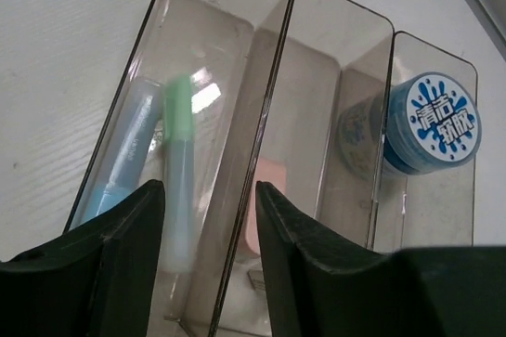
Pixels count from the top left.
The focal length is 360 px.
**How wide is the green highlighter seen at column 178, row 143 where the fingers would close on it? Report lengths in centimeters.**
1.8

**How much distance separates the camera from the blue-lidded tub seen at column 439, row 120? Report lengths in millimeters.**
230

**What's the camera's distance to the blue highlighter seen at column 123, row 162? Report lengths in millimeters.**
221

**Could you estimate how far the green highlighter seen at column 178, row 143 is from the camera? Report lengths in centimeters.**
23.1

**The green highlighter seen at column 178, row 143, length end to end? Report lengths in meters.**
0.129

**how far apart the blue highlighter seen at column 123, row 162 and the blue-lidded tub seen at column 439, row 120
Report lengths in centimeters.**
20.1

